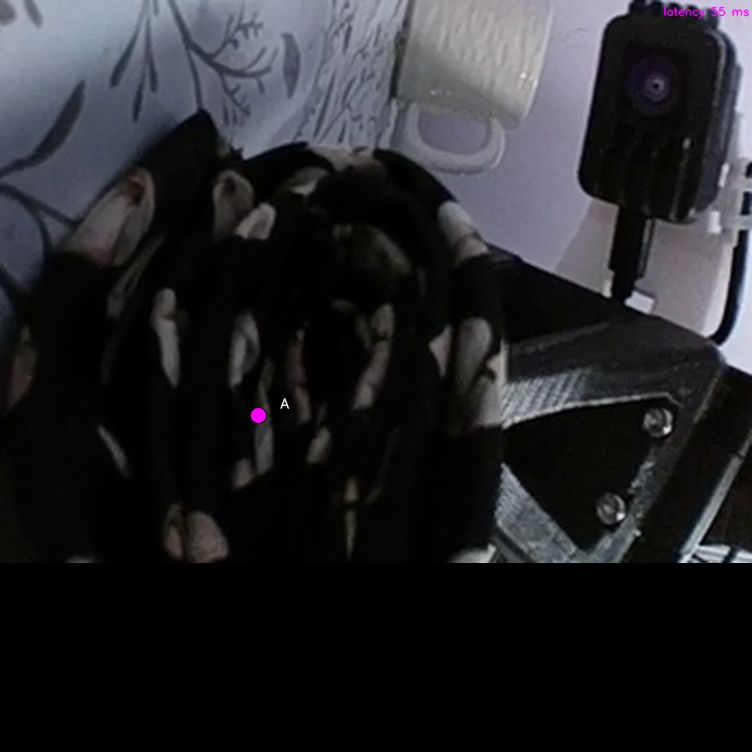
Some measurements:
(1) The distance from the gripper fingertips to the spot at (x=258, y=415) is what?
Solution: ~2.8cm
